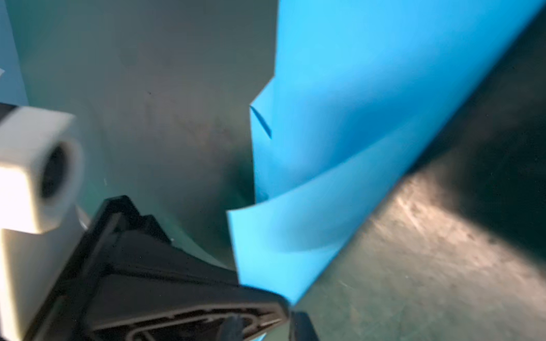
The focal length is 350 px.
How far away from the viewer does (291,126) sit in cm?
13.6

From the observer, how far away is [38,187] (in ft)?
0.36

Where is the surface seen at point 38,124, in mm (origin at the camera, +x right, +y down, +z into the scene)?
(-83, -15, 116)

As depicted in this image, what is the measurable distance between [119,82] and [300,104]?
19.1 cm

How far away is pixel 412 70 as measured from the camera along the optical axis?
99 millimetres

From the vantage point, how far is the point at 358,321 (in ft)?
0.52

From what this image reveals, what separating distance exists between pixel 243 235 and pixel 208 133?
0.255 feet

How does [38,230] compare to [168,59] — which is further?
[168,59]

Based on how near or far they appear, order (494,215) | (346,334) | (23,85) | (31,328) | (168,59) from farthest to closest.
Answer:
(23,85) → (168,59) → (346,334) → (31,328) → (494,215)

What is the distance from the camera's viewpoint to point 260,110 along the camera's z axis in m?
0.16

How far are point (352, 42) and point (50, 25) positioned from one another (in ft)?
1.26

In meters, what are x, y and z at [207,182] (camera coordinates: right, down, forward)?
(-0.040, 0.006, 0.210)

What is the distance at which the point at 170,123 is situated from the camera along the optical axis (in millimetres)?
221

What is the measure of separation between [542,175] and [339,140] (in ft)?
0.18

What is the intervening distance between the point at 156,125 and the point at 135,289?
4.80 inches

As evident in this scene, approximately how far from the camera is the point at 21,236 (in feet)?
0.41

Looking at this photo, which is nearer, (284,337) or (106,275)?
(106,275)

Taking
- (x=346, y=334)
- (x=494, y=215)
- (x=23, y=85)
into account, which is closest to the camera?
(x=494, y=215)

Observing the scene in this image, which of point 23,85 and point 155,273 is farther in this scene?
point 23,85

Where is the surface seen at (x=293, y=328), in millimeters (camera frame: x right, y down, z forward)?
(5, 36, 89)

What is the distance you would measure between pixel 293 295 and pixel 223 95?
9.4 centimetres

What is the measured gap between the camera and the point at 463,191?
0.11 metres

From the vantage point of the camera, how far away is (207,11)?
16.3 centimetres
